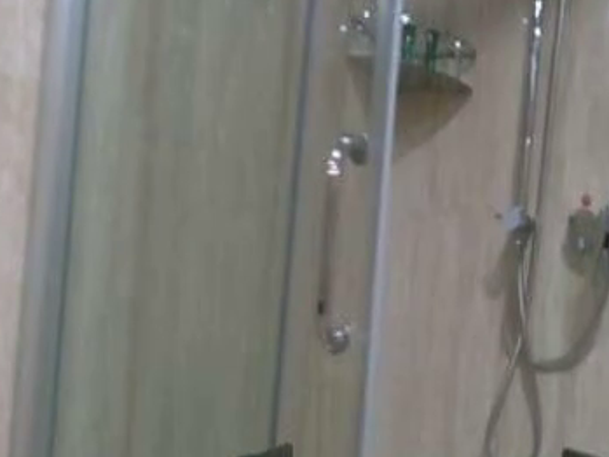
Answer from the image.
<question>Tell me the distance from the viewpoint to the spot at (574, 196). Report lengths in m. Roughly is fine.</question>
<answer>About 1.15 metres.</answer>
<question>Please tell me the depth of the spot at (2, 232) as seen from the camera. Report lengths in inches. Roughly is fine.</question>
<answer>About 29 inches.</answer>
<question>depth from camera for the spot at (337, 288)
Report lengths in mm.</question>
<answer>About 537 millimetres.</answer>
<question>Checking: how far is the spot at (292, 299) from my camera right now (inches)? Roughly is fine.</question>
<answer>About 22 inches.</answer>
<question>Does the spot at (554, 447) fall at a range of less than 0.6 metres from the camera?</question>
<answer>No.</answer>
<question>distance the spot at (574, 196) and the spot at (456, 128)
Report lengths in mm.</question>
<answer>About 304 millimetres.</answer>
